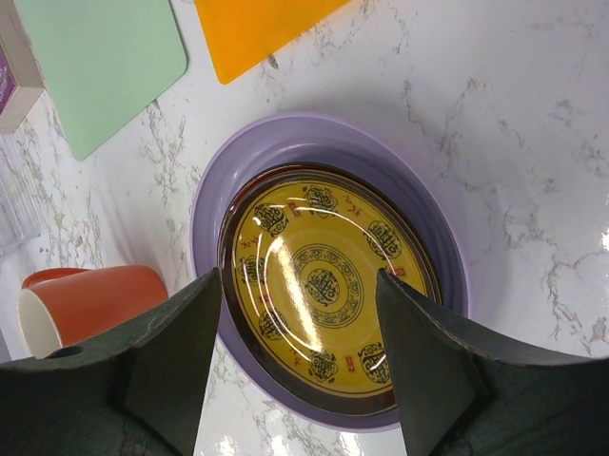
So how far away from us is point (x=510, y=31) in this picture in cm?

16.1

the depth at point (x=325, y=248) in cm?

22.3

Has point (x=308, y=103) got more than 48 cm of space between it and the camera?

No.

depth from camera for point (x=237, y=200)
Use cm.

24.4

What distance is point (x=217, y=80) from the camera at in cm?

26.5

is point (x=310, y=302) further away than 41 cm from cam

No.

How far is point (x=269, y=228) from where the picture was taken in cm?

24.1

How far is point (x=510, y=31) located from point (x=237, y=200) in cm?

17.2

